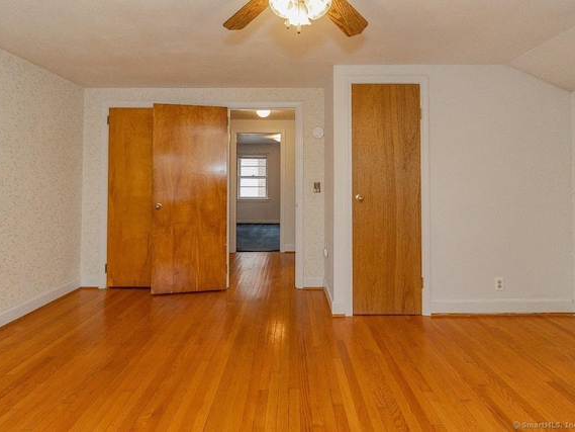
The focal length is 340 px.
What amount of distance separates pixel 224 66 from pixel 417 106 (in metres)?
1.71

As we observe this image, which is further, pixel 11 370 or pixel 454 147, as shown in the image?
pixel 454 147

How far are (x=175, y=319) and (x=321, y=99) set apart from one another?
8.65ft

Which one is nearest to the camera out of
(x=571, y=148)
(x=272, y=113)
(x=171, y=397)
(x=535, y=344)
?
(x=171, y=397)

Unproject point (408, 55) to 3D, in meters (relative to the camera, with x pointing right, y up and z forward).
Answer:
(0.97, 1.29, 2.74)

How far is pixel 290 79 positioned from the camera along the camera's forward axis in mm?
3379

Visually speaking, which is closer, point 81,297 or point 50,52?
point 50,52

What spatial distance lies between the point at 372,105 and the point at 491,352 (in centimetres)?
206

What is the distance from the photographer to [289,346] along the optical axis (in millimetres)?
2315

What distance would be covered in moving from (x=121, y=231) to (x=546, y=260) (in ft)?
13.5

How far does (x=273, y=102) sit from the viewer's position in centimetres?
367

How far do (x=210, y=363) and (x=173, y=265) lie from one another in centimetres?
168

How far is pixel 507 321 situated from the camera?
2819 millimetres

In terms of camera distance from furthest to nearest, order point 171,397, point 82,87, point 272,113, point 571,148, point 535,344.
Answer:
1. point 272,113
2. point 82,87
3. point 571,148
4. point 535,344
5. point 171,397

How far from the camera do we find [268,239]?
758 centimetres

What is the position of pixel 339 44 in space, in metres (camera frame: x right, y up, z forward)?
(0.38, 1.28, 2.55)

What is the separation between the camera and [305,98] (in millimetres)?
3704

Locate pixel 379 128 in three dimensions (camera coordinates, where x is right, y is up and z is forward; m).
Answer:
(0.79, 0.75, 2.94)

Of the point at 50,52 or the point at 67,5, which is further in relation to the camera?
the point at 50,52

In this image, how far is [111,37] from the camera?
2.45 metres

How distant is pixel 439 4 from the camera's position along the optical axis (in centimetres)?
200

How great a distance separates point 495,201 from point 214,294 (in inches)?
109

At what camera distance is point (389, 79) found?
2.95 meters
